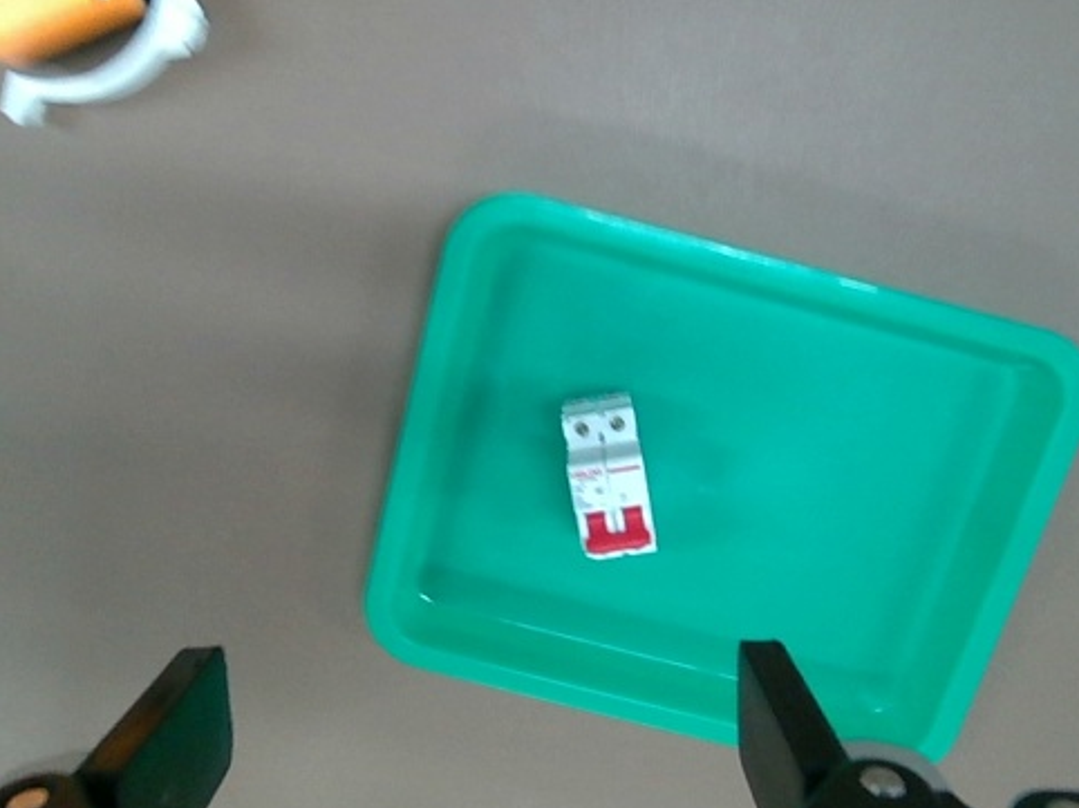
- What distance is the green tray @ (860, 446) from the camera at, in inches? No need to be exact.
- ~18 inches.
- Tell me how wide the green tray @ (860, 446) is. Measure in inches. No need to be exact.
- ~13 inches.
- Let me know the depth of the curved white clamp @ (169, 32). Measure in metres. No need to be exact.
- ~0.42 metres.
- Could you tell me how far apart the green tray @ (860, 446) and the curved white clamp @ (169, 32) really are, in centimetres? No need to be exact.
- ~41 centimetres.
